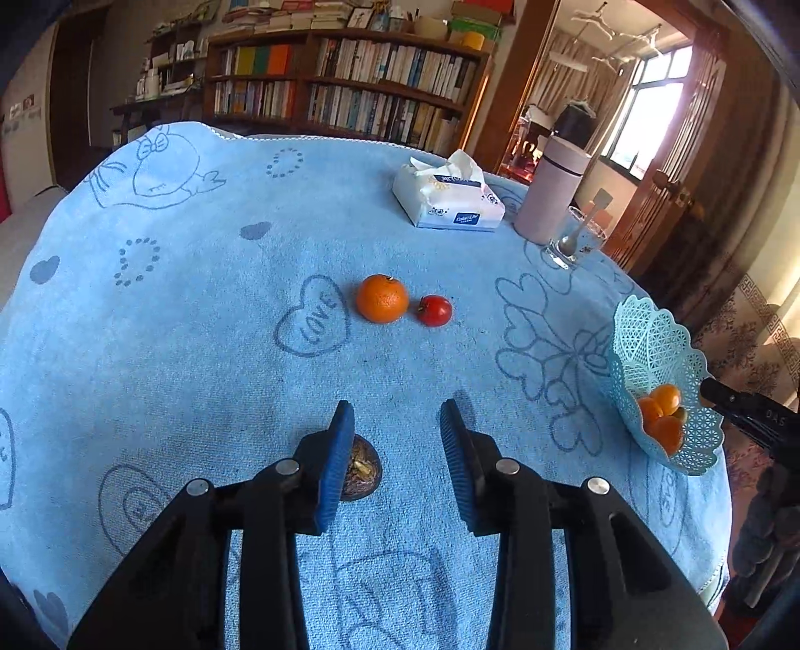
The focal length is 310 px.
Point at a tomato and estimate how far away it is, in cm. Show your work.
Pixel: (434, 310)
Edges: (417, 311), (452, 311)
Apparent span = 452 - 417 = 35 px
True span: about 2.9 cm
Distance from the camera = focal length * true span / apparent span = 310 * 2.9 / 35 = 25.7 cm
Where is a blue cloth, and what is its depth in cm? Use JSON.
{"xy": [200, 300], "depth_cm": 20.6}
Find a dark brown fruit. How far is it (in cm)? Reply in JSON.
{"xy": [361, 473], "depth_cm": 12.3}
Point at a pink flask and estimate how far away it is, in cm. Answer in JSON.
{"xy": [553, 193], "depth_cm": 35.0}
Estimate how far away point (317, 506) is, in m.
0.063
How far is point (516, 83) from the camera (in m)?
0.957
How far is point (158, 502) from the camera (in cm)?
11.3
